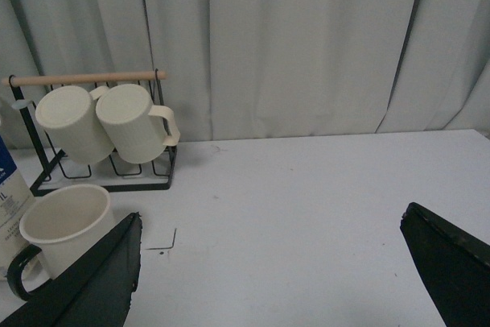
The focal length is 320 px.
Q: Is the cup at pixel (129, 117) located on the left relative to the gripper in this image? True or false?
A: true
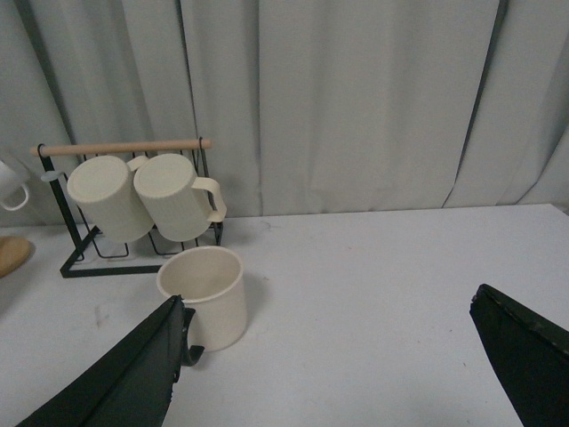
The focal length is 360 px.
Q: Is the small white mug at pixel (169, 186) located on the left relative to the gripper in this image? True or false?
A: true
